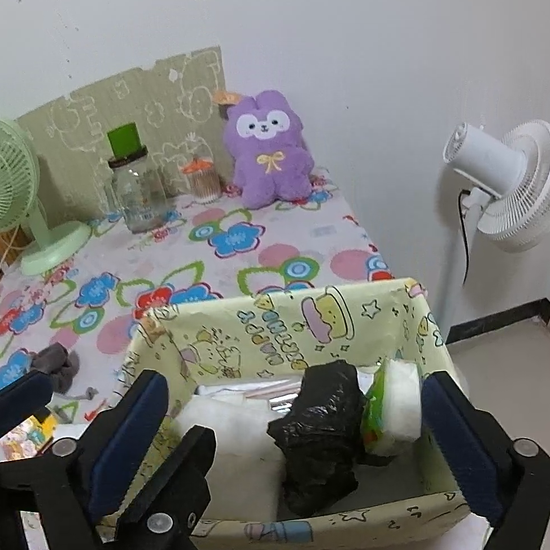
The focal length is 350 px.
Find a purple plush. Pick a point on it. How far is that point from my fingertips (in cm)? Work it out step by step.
Where the fingertips would meet: pixel (296, 376), depth ~ 12.9 cm
Purple plush: pixel (263, 134), depth ~ 54.7 cm
Ahead = object depth - fingertip depth = 54.7 - 12.9 = 41.8 cm
Right of the fingertips ~ -5.2 cm
Down from the fingertips ~ -28.2 cm
Straight-line distance = sqrt(ahead**2 + right**2 + down**2) = sqrt(41.8**2 + (-5.2)**2 + (-28.2)**2) = 50.7 cm
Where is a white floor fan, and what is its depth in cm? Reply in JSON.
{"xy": [523, 174], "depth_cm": 54.0}
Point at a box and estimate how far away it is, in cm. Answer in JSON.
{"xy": [204, 343], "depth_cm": 25.5}
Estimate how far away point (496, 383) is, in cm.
100.8
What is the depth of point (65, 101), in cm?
52.3
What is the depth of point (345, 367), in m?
0.224
